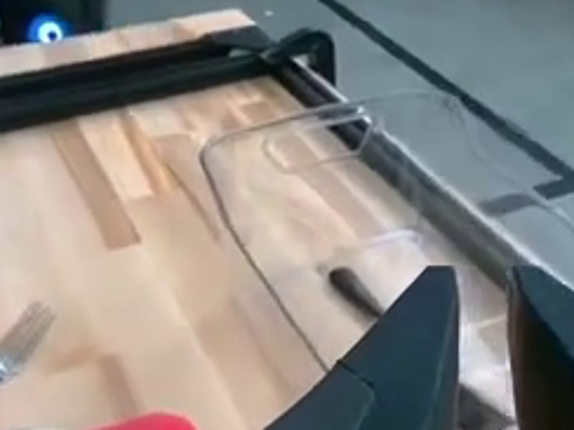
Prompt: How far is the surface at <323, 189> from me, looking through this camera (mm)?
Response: Around 592 mm.

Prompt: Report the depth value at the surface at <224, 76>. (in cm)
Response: About 74.8 cm.

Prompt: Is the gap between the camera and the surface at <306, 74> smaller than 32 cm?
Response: No.

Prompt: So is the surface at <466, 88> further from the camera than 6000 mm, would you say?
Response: No.

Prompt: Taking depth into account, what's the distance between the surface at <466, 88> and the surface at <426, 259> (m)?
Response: Around 2.156 m.

